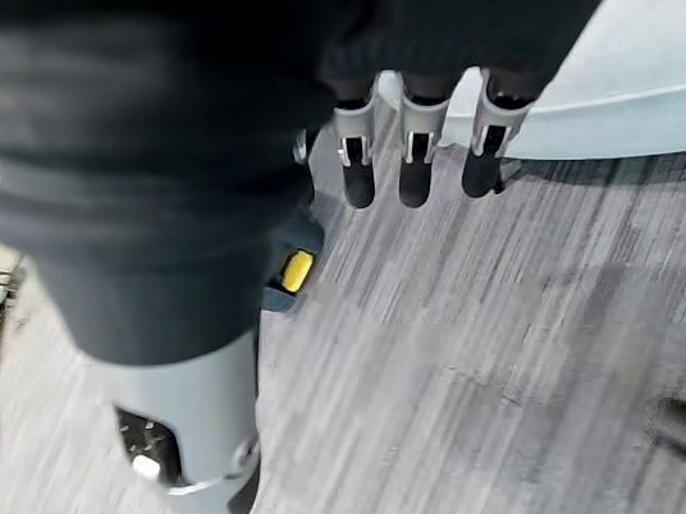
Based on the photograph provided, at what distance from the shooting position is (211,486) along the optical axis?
0.233ft

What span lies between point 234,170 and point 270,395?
1135mm

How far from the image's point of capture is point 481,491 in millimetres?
650

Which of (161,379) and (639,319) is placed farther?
(639,319)

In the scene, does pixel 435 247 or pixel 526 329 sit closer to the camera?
pixel 526 329

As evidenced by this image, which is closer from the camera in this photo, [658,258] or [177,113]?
[177,113]

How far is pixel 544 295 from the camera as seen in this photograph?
69.2 centimetres

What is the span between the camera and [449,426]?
28.59 inches

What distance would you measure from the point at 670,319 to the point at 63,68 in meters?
0.721

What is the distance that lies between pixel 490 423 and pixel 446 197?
47.9 centimetres

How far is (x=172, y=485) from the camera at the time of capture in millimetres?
68

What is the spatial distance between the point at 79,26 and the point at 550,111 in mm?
495

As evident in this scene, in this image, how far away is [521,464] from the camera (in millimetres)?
625

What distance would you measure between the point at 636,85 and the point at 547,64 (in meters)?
0.404

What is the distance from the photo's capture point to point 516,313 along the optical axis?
2.343ft

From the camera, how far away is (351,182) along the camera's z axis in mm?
196

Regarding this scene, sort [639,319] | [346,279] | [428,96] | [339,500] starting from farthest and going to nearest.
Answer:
[346,279], [339,500], [639,319], [428,96]

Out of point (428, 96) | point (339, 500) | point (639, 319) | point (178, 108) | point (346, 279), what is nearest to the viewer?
point (178, 108)

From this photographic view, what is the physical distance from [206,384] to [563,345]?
2.304 feet

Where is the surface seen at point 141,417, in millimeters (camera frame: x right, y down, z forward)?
(-33, 26, 64)

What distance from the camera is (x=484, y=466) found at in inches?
26.09

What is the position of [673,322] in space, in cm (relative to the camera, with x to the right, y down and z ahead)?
(45.9, 9.2, 56.0)

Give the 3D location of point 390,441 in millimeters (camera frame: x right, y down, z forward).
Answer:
(98, 375, 799)
